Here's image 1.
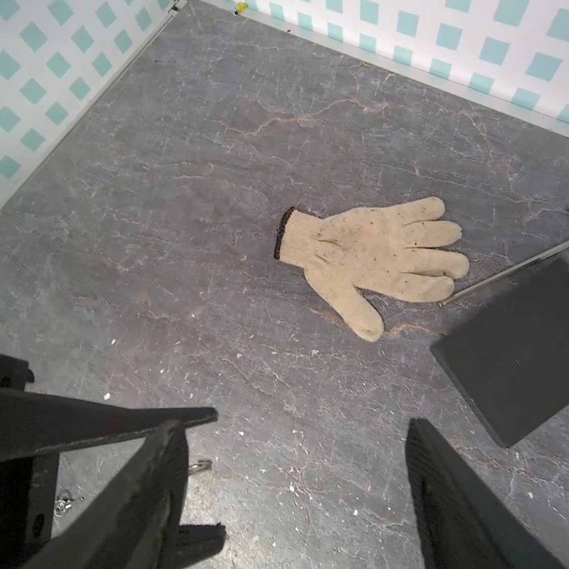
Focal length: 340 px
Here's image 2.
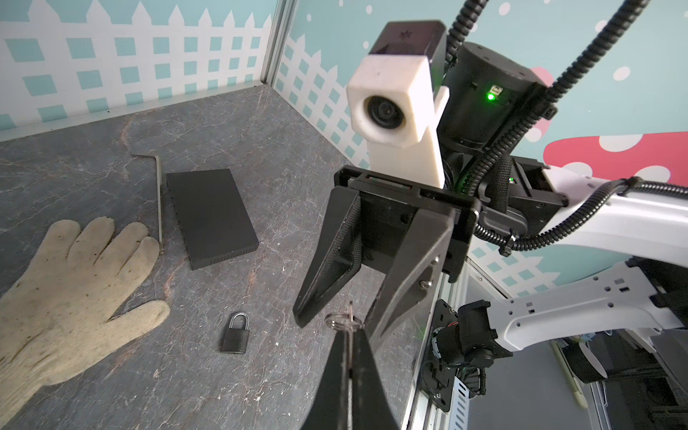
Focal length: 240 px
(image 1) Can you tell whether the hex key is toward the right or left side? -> right
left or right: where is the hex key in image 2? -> left
